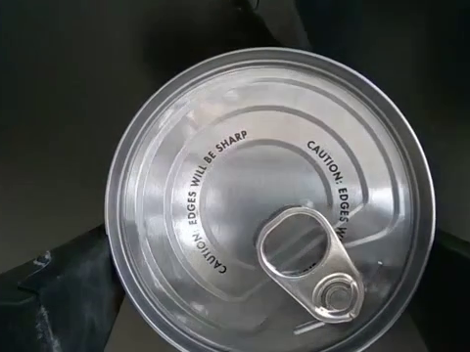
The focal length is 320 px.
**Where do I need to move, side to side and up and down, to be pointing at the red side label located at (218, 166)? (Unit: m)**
0.016 m to the left, 0.028 m up

